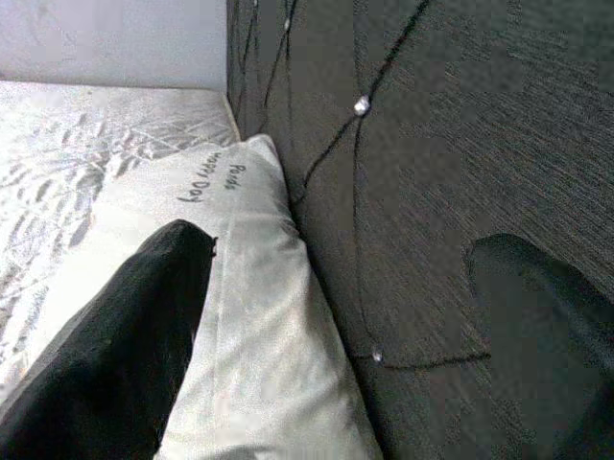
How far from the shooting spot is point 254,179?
22.43 inches

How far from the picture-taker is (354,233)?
1.223 ft

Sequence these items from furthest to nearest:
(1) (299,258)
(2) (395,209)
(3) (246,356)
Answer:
(1) (299,258)
(3) (246,356)
(2) (395,209)

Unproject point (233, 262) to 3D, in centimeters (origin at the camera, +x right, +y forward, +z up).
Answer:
(-7.6, 40.3, -3.7)

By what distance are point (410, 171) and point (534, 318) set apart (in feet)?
0.637

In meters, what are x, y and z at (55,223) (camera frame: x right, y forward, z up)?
(-0.458, 0.706, 0.005)

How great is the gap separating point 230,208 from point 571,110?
1.283 feet

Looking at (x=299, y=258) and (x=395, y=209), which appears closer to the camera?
(x=395, y=209)

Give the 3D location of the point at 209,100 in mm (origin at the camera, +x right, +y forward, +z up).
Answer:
(-326, 1298, 421)

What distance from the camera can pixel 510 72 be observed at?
16.9 centimetres

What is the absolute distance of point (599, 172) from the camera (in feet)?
0.438

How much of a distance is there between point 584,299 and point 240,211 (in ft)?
1.424

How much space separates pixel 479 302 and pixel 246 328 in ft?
0.897

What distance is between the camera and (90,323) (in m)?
0.060

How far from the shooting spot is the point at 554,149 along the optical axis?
0.150 metres

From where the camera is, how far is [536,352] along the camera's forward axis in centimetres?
7.5

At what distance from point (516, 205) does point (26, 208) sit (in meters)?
0.835

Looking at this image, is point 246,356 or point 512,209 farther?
point 246,356

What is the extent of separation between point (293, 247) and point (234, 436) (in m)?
0.221

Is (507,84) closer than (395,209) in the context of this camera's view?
Yes

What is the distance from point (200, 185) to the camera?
1.739 feet

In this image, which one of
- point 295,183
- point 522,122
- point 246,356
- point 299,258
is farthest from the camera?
point 295,183

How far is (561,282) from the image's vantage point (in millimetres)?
72
